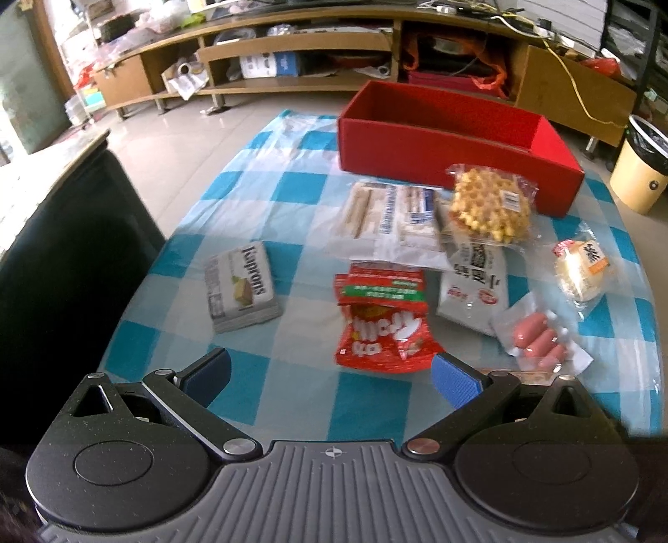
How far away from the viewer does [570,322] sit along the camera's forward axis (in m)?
0.233

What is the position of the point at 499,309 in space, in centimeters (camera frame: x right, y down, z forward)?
(13.8, 2.2, 23.3)

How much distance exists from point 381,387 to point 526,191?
0.788 ft

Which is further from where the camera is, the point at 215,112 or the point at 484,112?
the point at 215,112

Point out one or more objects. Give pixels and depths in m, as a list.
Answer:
- empty red box (455, 138): 0.276 m
- waffle pack (490, 204): 0.252 m
- steamed bun (583, 267): 0.220 m
- red bag (384, 330): 0.222 m
- sausage pack (538, 337): 0.217 m
- low wooden TV cabinet (292, 45): 0.781 m

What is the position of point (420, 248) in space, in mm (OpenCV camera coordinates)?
(65, -26, 227)

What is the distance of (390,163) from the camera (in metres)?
0.326

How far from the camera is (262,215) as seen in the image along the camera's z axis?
320 mm

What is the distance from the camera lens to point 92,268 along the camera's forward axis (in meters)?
0.249

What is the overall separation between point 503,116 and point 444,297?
353 millimetres

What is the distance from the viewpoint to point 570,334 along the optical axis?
0.227 metres

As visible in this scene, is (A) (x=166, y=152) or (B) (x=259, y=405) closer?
(B) (x=259, y=405)

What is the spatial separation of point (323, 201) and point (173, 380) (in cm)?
26.5

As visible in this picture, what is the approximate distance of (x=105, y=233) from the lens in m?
0.261

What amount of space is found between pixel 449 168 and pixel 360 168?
0.330ft

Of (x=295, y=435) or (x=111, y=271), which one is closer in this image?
(x=295, y=435)

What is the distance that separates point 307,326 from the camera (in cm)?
25.0

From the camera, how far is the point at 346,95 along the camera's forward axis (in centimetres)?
106.5
